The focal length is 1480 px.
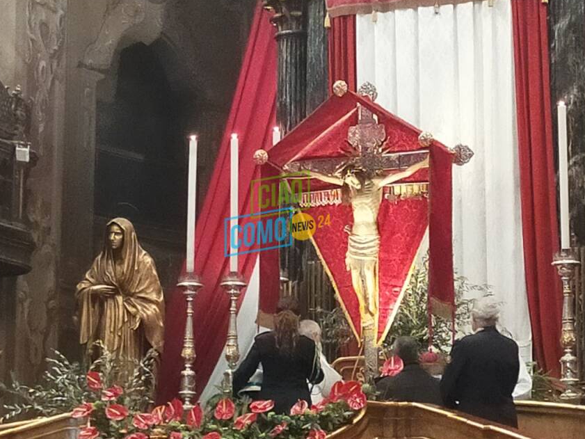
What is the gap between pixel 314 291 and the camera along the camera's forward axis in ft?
36.5

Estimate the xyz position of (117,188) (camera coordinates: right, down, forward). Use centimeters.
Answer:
(-157, -27, 1326)

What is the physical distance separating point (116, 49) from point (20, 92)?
1.43 meters

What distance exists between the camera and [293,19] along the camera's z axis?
12.1 m

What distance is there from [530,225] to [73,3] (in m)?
4.78

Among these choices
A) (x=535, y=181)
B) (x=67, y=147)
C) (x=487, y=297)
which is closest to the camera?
(x=487, y=297)

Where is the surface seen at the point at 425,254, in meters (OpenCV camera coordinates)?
(0.94, 0.25, 10.54)

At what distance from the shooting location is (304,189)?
994 cm

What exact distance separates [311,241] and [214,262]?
68.3 inches

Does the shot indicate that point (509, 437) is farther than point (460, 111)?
No

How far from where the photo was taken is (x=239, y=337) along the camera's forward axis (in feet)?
38.8

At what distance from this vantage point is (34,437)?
7797mm

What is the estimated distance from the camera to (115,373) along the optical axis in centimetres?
1037

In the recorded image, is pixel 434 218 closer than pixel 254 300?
Yes

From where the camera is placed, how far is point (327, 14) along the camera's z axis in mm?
11552

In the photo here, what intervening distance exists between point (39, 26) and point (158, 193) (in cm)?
193

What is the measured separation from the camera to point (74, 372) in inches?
429

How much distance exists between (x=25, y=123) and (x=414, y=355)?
546cm

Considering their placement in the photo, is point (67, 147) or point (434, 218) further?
point (67, 147)

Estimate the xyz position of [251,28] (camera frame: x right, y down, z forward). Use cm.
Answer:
(-38, -176, 1364)

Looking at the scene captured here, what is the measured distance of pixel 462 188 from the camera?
36.3 ft

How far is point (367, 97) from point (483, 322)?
224 cm

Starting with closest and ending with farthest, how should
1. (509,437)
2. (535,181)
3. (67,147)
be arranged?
(509,437) → (535,181) → (67,147)
